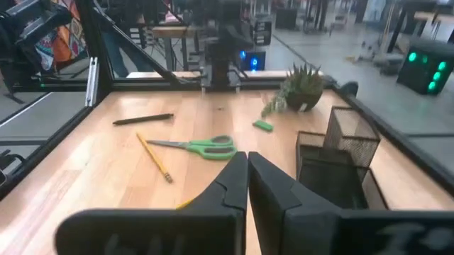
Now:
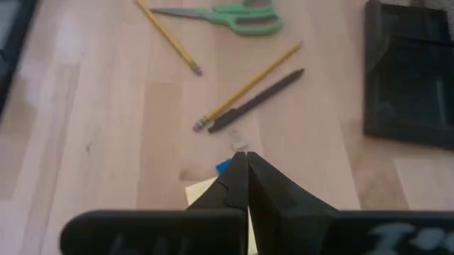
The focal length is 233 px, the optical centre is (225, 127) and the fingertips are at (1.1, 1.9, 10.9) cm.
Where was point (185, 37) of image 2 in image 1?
[166, 158]
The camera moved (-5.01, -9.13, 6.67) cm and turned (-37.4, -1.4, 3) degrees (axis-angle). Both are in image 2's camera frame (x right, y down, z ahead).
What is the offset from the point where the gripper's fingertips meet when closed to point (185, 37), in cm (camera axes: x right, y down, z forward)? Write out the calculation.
In image 1: (166, 158)
Lens distortion: small
With the camera's turn undone = (166, 158) rotated by (37.4, 1.4, -3) degrees = (162, -2)
Shift in y = -2 − 37 = -39 px
Pixels from centre = -2 − 127 = -129 px
Depth = (focal length × move down − pixels from centre × move ahead) / shift = (233 × (-9.13) − (-129) × 6.67) / (-39) = (-2127.29 − (-860.43)) / (-39) = -1266.86 / (-39) = 32.5 cm
Right of the camera = (x − centre x) × depth / focal length = (185 − 225) × 32.5 / 233 = -5.6 cm
Down from the camera = (y − centre y) × depth / focal length = (37 − 127) × 32.5 / 233 = -12.6 cm
From the fingertips = (right, down, depth) − fingertips = (-5.6, -12.6, 32.5) − (1.1, 1.9, 10.9) = (-6.7, -14.5, 21.6) cm
Between the fingers? no
